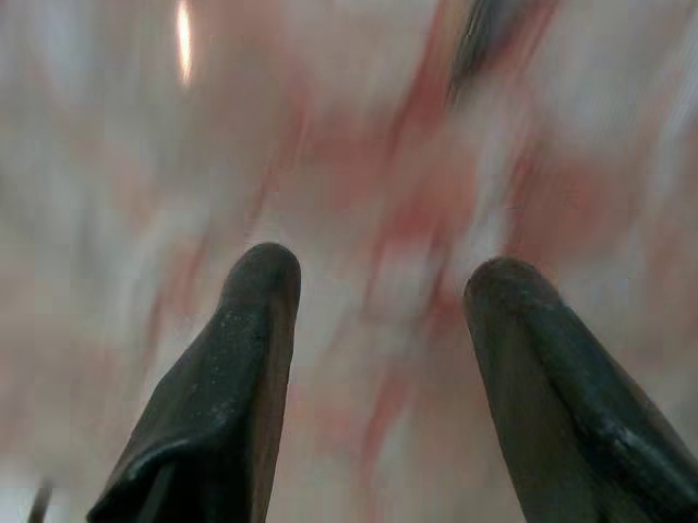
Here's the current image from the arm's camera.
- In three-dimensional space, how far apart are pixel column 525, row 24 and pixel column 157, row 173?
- approx 17.1 centimeters
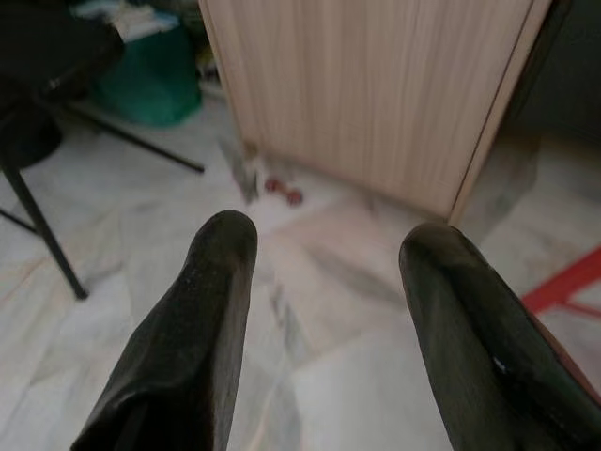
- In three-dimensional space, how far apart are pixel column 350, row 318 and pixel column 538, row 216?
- approx 52.5 centimeters
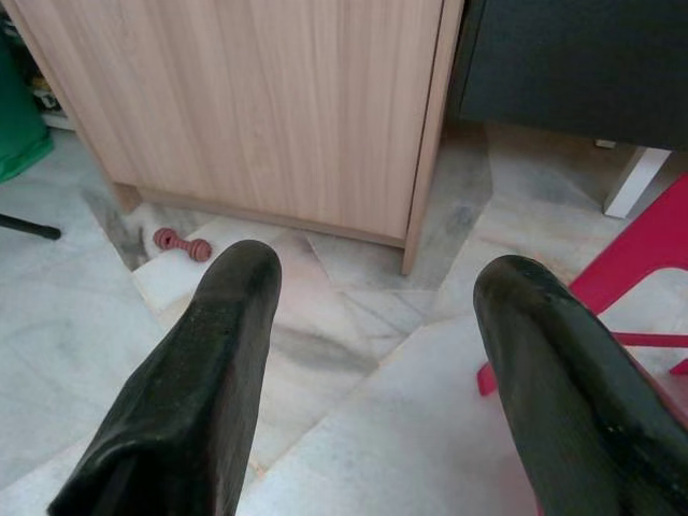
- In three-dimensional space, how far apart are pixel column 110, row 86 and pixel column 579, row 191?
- approx 90.0 centimeters
